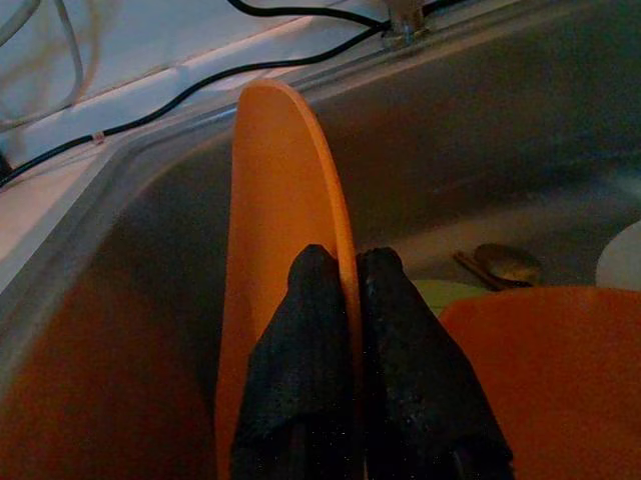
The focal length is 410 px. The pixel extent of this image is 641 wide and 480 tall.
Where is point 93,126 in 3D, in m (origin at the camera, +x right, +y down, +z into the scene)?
(-0.214, -0.103, 0.373)

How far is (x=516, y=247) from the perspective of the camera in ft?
1.116

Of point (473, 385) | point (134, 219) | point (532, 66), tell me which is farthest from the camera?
point (532, 66)

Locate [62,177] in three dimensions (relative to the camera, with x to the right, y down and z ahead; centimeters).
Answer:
(-21.4, -4.8, 32.8)

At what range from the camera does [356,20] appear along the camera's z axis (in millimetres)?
338

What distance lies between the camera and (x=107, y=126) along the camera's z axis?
0.373 meters

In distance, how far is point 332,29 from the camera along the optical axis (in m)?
0.345

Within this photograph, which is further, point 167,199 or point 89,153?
point 89,153

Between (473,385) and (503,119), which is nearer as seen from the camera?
(473,385)

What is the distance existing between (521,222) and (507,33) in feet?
0.503

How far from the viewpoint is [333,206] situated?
9.1 cm

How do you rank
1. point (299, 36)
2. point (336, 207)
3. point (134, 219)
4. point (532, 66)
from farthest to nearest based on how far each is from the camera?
1. point (299, 36)
2. point (532, 66)
3. point (134, 219)
4. point (336, 207)

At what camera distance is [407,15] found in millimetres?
299

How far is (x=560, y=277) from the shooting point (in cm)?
30.3

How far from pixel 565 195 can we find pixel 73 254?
366 millimetres

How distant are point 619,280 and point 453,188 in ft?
0.446

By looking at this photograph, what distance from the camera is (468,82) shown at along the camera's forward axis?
0.979 ft

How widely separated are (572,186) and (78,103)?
0.449 metres

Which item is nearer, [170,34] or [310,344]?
[310,344]

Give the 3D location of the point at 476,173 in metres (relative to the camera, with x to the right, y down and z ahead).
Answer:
(0.131, -0.053, 0.337)

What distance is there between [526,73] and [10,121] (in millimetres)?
448

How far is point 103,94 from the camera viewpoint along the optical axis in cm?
36.6

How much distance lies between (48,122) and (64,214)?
0.163 m
